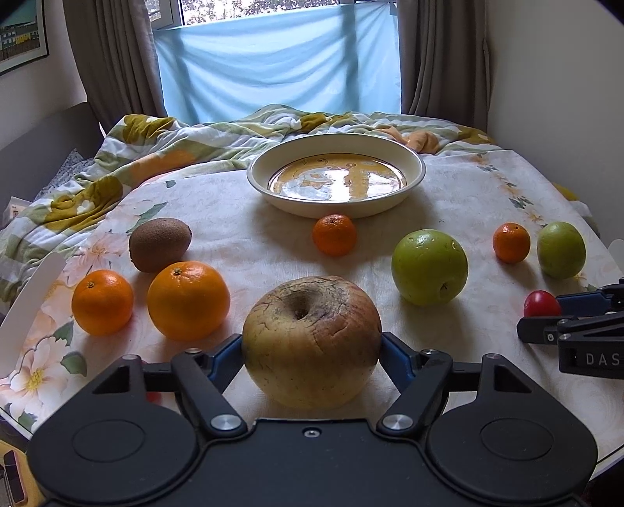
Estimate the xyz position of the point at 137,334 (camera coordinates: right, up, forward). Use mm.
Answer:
(-138, -49, 197)

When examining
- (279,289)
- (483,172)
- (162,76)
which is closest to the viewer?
(279,289)

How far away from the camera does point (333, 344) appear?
0.372ft

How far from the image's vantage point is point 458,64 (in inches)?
39.58

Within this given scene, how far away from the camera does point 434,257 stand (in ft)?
0.56

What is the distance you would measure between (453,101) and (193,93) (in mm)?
1388

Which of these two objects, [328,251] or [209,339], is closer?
[209,339]

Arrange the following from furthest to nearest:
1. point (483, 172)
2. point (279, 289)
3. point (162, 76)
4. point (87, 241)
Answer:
1. point (162, 76)
2. point (483, 172)
3. point (87, 241)
4. point (279, 289)

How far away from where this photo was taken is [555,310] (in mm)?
153

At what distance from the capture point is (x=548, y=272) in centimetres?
19.3

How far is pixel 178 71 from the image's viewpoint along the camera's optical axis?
120.3 cm

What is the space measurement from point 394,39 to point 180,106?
122.8cm

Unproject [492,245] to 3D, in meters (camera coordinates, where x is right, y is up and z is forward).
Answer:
(0.170, 0.025, 0.236)

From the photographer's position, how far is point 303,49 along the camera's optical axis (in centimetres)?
115.9

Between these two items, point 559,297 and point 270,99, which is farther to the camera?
point 270,99

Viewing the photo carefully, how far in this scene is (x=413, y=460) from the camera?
0.05 metres

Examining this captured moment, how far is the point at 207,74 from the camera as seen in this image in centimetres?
123.5

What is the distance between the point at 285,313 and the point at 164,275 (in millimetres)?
98

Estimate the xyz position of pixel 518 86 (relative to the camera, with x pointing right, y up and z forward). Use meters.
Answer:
(0.833, 0.749, 0.763)

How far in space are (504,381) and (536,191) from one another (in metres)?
0.36

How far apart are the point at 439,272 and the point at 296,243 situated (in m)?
0.13

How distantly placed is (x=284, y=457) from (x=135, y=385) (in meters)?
0.05
